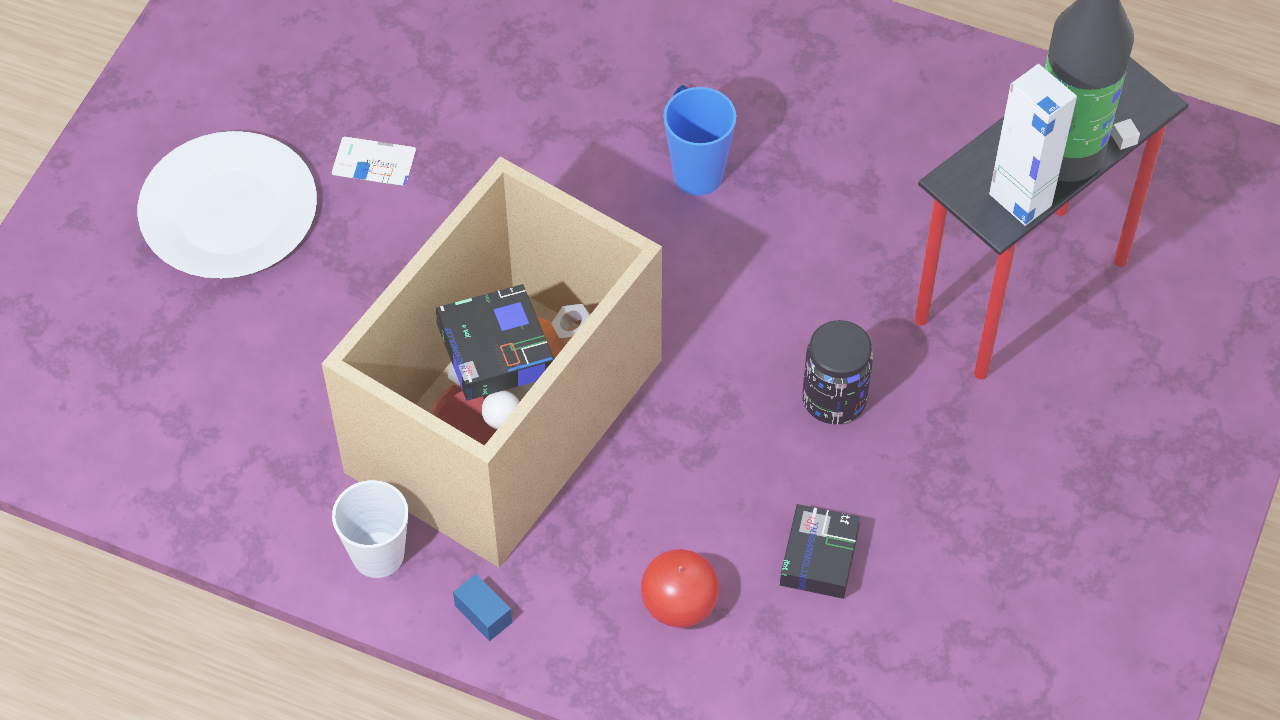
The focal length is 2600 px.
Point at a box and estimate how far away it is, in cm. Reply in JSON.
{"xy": [820, 551], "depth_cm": 264.0}
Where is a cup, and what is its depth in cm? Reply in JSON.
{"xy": [699, 138], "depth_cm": 290.8}
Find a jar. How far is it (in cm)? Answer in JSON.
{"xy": [837, 372], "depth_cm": 266.1}
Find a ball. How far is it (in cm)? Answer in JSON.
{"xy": [498, 407], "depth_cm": 259.4}
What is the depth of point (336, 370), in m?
2.532
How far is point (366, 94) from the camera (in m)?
2.982
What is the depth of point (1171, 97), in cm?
263.4
